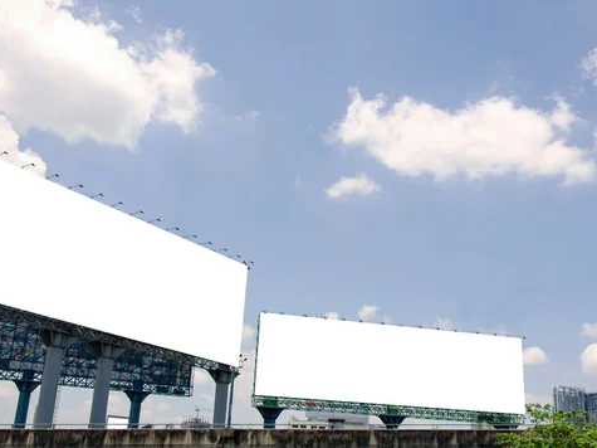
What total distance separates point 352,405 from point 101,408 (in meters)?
34.6

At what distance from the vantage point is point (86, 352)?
73.9 metres

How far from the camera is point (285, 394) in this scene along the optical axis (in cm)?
7113

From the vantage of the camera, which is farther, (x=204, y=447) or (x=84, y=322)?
(x=84, y=322)

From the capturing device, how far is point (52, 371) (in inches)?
1707

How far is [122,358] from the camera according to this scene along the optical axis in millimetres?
78185

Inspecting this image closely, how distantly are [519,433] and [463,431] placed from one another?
2.32 meters

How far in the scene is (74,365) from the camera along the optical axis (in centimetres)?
7408

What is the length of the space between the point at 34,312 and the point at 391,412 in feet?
159

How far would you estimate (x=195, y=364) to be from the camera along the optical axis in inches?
2343

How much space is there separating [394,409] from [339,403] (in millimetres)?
7055

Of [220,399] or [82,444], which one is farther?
[220,399]

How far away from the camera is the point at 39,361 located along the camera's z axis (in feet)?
238

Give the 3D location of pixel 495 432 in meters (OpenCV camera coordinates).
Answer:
(8.90, 9.41, 27.75)

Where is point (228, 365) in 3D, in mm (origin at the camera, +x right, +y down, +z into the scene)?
(-7208, 14440, 61385)

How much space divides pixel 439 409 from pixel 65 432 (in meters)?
60.7

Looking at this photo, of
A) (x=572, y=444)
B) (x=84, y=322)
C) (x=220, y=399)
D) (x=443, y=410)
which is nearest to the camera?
(x=572, y=444)

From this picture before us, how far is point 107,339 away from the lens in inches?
1894

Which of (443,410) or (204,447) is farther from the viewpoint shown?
(443,410)

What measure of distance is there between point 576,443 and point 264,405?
172 ft

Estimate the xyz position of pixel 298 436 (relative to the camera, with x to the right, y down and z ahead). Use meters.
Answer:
(-0.01, 8.85, 25.26)

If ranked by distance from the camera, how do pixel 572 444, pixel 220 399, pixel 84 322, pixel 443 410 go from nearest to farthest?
pixel 572 444
pixel 84 322
pixel 220 399
pixel 443 410

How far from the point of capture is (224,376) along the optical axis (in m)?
62.3
